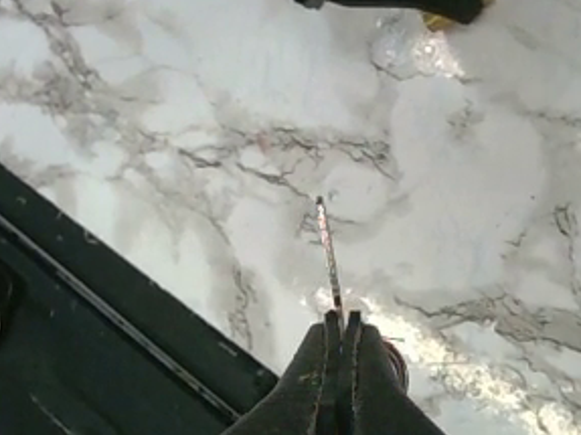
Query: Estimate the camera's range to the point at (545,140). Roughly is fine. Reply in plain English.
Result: The point at (545,140) lies at roughly 31cm from the camera.
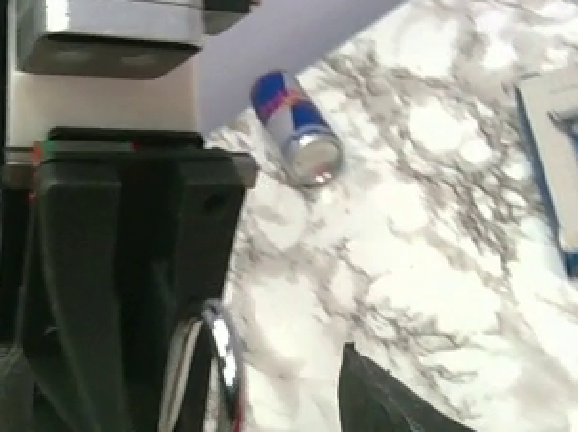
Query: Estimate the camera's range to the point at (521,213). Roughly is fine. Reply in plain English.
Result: The point at (521,213) lies at roughly 58cm from the camera.
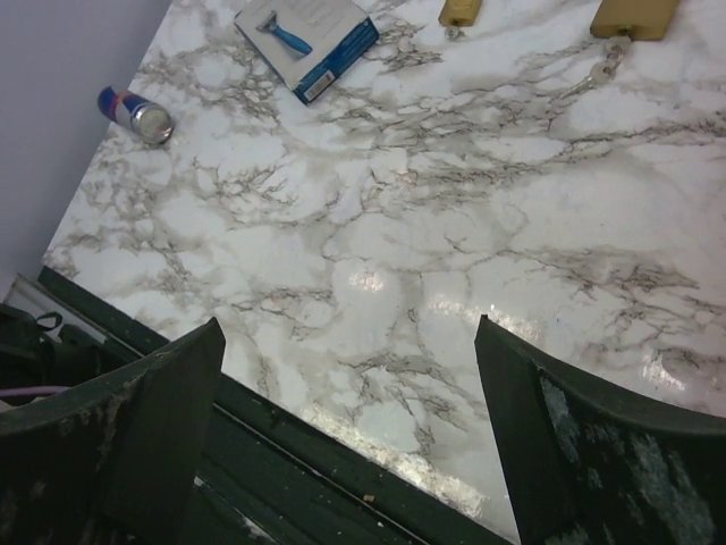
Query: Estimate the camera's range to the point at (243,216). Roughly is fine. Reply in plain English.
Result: The point at (243,216) lies at roughly 51cm from the camera.
